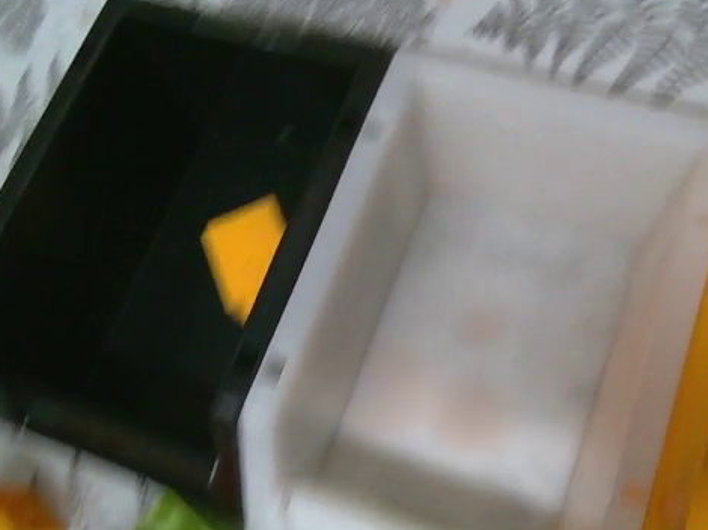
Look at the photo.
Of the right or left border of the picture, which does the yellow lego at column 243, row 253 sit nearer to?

left

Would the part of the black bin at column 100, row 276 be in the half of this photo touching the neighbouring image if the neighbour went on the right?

no

